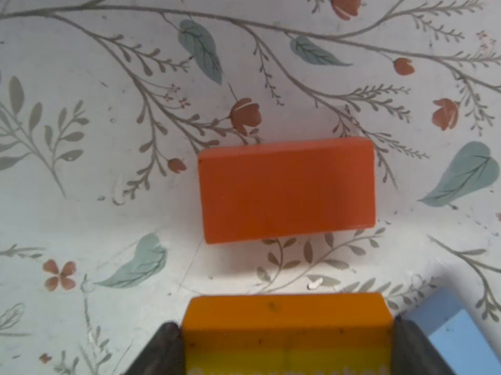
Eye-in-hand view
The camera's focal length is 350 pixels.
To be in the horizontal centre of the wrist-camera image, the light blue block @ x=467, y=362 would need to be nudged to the left.
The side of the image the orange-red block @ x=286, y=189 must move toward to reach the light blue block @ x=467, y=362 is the right.
